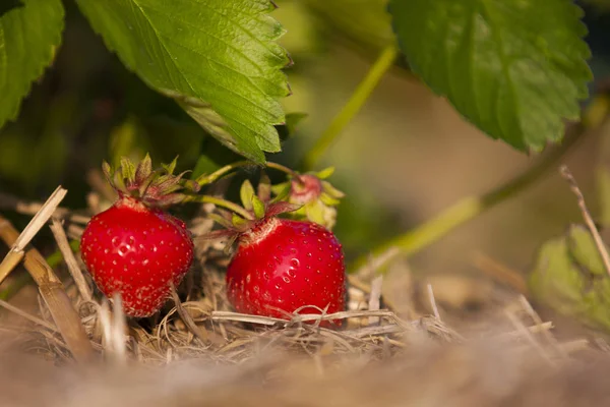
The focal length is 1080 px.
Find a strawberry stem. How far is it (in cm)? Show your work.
Location: (351, 106)
Edge pixels: (302, 171), (395, 45)
Apparent size = √((395 - 302)² + (171 - 45)²) = 157 px
Physical size ≈ 4.8 cm
Distance = focal length × physical size / apparent size = 1080 × 4.8 / 157 = 33.0 cm
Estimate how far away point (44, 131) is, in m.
0.369
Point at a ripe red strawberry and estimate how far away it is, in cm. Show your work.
Location: (139, 240)
Edge pixels: (131, 315), (147, 157)
Apparent size = √((147 - 131)² + (315 - 157)²) = 159 px
Physical size ≈ 3.8 cm
Distance = focal length × physical size / apparent size = 1080 × 3.8 / 159 = 25.8 cm
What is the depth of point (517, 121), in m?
0.289
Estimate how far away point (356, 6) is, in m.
0.352
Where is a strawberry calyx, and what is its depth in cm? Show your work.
Location: (250, 214)
Edge pixels: (205, 236), (297, 204)
Apparent size = √((297 - 205)² + (236 - 204)²) = 97 px
Physical size ≈ 2.5 cm
Distance = focal length × physical size / apparent size = 1080 × 2.5 / 97 = 27.8 cm
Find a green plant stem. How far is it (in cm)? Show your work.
Location: (468, 209)
Edge pixels: (350, 270), (582, 137)
Apparent size = √((582 - 350)² + (270 - 137)²) = 267 px
Physical size ≈ 8.7 cm
Distance = focal length × physical size / apparent size = 1080 × 8.7 / 267 = 35.2 cm
